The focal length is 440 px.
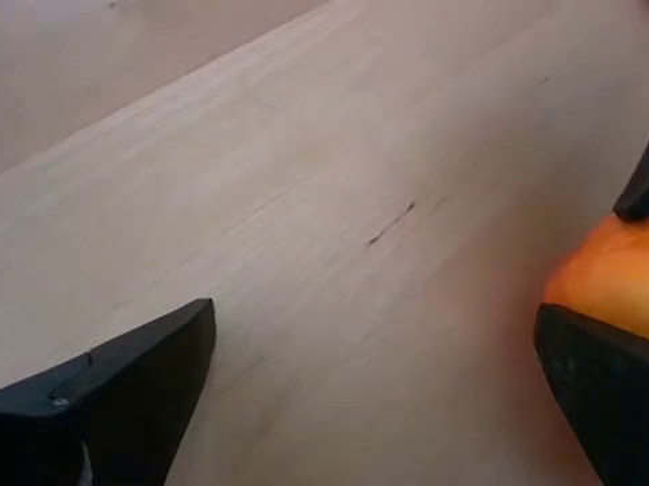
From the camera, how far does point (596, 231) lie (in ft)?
0.362

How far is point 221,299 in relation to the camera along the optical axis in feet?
0.377

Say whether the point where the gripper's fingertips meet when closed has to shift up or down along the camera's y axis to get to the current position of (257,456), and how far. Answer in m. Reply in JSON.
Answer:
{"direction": "down", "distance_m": 0.032}

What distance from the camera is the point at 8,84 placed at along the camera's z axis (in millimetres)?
118

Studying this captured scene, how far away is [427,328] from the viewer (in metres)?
0.126

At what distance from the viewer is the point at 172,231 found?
0.117 metres

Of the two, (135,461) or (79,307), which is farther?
(79,307)

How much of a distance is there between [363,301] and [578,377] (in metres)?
0.056

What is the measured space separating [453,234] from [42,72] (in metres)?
0.128

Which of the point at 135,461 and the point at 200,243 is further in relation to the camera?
the point at 200,243

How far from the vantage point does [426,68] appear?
0.154 metres

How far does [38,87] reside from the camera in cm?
11.9

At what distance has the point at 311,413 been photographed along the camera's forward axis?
4.42 inches

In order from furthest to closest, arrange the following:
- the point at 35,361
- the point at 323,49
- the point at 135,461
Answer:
the point at 323,49 → the point at 35,361 → the point at 135,461

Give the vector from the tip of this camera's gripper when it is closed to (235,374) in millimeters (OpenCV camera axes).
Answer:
(-32, 13, 1)

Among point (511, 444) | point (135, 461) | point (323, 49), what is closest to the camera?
point (135, 461)

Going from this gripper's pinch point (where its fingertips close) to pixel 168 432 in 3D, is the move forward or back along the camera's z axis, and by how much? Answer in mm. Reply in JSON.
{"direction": "back", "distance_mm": 18}

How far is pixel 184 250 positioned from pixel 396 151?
7.2cm

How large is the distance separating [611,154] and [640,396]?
0.408 ft

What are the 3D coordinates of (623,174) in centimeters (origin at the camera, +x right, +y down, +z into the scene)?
(11.1, -2.5, 16.2)

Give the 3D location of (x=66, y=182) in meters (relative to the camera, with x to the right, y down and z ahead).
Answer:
(-0.068, -0.016, 0.114)

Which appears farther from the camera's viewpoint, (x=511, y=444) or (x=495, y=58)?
(x=495, y=58)

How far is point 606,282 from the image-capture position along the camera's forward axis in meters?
0.097

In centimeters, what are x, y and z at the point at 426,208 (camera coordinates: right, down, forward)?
(3.2, -1.1, 13.7)

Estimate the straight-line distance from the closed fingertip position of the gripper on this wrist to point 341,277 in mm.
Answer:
19

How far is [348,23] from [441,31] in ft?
0.118
